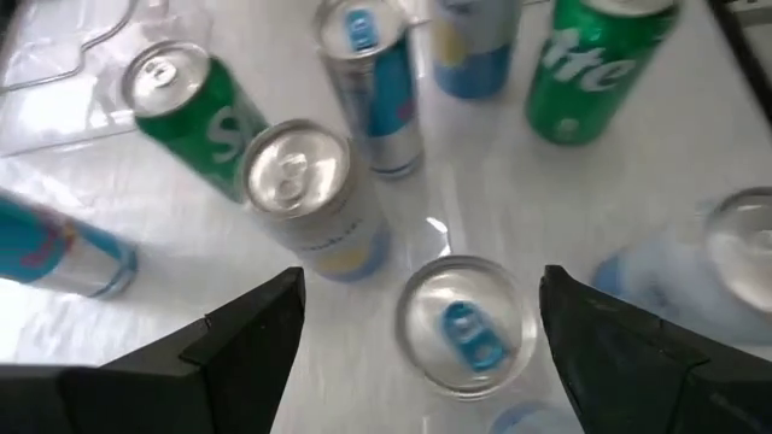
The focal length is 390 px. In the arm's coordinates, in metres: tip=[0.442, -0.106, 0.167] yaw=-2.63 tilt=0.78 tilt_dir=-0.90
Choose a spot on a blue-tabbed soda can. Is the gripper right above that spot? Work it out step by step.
Blue-tabbed soda can: pixel (63, 257)
Spot straight below the gripper: (432, 313)
Offset right in the image ≈ -0.246 m
Offset up in the image ≈ 0.056 m
Image right, in the arm's axes = (cos(yaw), sin(yaw)) = (cos(-2.63), sin(-2.63)) = (-0.872, -0.490)
Image up, in the arm's axes = (-sin(yaw), cos(yaw)) = (0.490, -0.872)
Move = offset right × image right + offset up × image up = -0.246 × (-0.872, -0.490) + 0.056 × (0.490, -0.872) = (0.242, 0.072) m
Target = tip + move = (0.442, -0.106) + (0.242, 0.072) = (0.684, -0.034) m
Distance to move = √(0.242² + 0.072²) = 0.252 m
Lined up (within 0.02 m)? 0.252 ≥ 0.02, so no
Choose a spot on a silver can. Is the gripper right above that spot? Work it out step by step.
Silver can: pixel (306, 186)
Spot straight below the gripper: (432, 313)
Offset right in the image ≈ -0.057 m
Offset up in the image ≈ 0.063 m
Image right, in the arm's axes = (cos(yaw), sin(yaw)) = (cos(-2.63), sin(-2.63)) = (-0.872, -0.490)
Image up, in the arm's axes = (-sin(yaw), cos(yaw)) = (0.490, -0.872)
Move = offset right × image right + offset up × image up = -0.057 × (-0.872, -0.490) + 0.063 × (0.490, -0.872) = (0.081, -0.027) m
Target = tip + move = (0.442, -0.106) + (0.081, -0.027) = (0.523, -0.133) m
Distance to move = √(0.081² + (-0.027)²) = 0.085 m
Lined up (within 0.02 m)? 0.085 ≥ 0.02, so no
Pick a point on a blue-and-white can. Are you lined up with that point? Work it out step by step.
Blue-and-white can: pixel (473, 23)
Spot straight below the gripper: (432, 313)
Offset right in the image ≈ 0.033 m
Offset up in the image ≈ 0.196 m
Image right, in the arm's axes = (cos(yaw), sin(yaw)) = (cos(-2.63), sin(-2.63)) = (-0.872, -0.490)
Image up, in the arm's axes = (-sin(yaw), cos(yaw)) = (0.490, -0.872)
Move = offset right × image right + offset up × image up = 0.033 × (-0.872, -0.490) + 0.196 × (0.490, -0.872) = (0.067, -0.187) m
Target = tip + move = (0.442, -0.106) + (0.067, -0.187) = (0.509, -0.293) m
Distance to move = √(0.067² + (-0.187)²) = 0.199 m
Lined up (within 0.02 m)? 0.199 ≥ 0.02, so no
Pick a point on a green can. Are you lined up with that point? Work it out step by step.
Green can: pixel (609, 31)
Spot straight below the gripper: (432, 313)
Offset right in the image ≈ 0.100 m
Offset up in the image ≈ 0.150 m
Image right, in the arm's axes = (cos(yaw), sin(yaw)) = (cos(-2.63), sin(-2.63)) = (-0.872, -0.490)
Image up, in the arm's axes = (-sin(yaw), cos(yaw)) = (0.490, -0.872)
Move = offset right × image right + offset up × image up = 0.100 × (-0.872, -0.490) + 0.150 × (0.490, -0.872) = (-0.014, -0.180) m
Target = tip + move = (0.442, -0.106) + (-0.014, -0.180) = (0.428, -0.286) m
Distance to move = √((-0.014)² + (-0.180)²) = 0.181 m
Lined up (within 0.02 m)? 0.181 ≥ 0.02, so no
